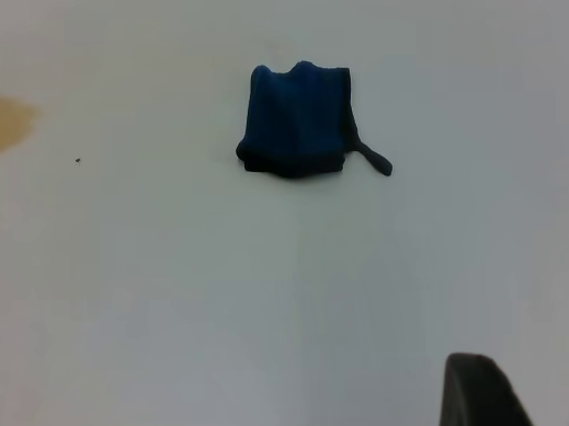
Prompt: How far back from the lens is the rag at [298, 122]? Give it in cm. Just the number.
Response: 59.3

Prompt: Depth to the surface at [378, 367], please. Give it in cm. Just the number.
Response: 48.6

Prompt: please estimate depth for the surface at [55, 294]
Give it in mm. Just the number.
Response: 514

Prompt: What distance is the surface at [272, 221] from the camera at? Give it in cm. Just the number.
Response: 55.3

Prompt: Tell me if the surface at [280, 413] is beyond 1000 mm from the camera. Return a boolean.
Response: false

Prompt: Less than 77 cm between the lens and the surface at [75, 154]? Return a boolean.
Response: true

